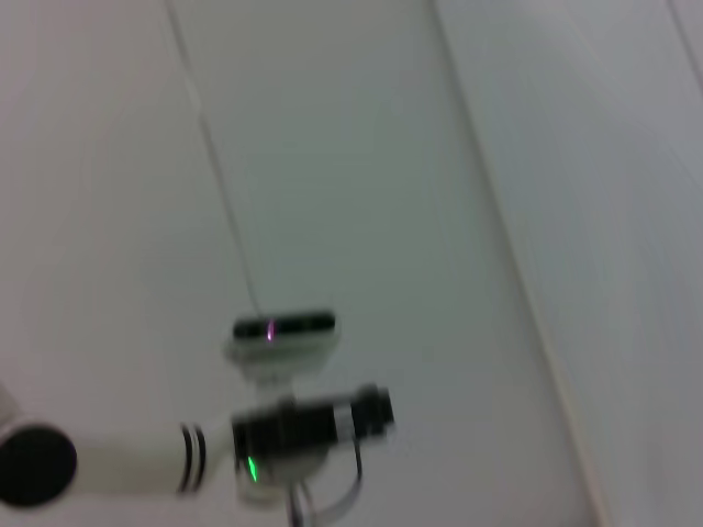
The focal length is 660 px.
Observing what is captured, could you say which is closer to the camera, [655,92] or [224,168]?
[655,92]

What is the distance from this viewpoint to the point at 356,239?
895 millimetres

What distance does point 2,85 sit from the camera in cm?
82.5

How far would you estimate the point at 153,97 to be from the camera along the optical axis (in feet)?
2.82

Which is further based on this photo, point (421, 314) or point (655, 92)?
point (421, 314)

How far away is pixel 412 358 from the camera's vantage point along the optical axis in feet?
2.94

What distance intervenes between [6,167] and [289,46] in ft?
1.28

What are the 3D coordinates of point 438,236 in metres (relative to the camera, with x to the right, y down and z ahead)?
(0.111, -0.040, 0.921)

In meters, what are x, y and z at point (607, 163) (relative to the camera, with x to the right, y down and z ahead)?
(0.274, -0.113, 0.737)

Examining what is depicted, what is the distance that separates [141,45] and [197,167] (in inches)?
6.81

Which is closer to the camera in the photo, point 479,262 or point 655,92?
point 655,92

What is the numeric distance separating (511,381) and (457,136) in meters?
0.35

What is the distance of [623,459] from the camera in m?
0.83

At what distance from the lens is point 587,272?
812mm

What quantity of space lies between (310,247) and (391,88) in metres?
0.26

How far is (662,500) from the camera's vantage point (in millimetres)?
775

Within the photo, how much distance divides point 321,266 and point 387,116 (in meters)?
0.23

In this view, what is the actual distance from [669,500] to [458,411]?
0.27 meters

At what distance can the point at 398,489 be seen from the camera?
2.860 ft

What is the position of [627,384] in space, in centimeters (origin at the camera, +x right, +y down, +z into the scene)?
(31.6, 14.1, 78.8)

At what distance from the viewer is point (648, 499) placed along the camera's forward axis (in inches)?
31.47
